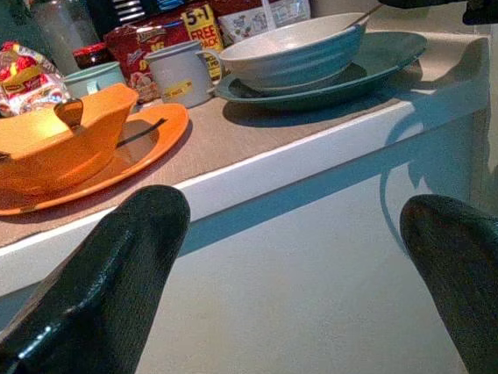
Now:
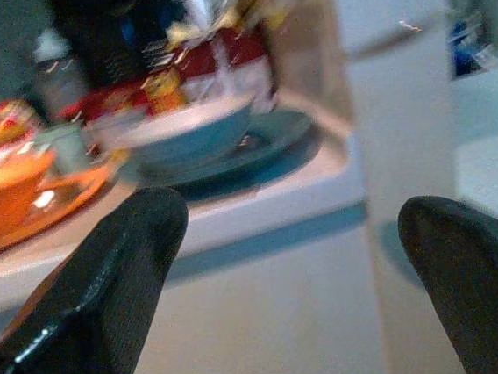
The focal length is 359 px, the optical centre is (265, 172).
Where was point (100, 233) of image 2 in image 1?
on the gripper
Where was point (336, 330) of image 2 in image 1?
hidden
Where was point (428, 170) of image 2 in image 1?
out of view
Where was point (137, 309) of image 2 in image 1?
on the gripper
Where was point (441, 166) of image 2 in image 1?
out of view
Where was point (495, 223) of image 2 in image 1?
on the gripper
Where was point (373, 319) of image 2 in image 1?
hidden
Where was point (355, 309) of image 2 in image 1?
hidden
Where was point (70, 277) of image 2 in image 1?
on the gripper
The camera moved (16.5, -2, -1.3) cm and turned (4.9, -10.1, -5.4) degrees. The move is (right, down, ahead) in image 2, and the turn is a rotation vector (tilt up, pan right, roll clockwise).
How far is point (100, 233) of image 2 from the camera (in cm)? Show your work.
Match in image 1: it moves with the camera, so can't triangulate
Depth ~ 7.2 cm
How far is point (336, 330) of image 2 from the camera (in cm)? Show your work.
Match in image 1: hidden, so can't triangulate
Depth ~ 39.7 cm
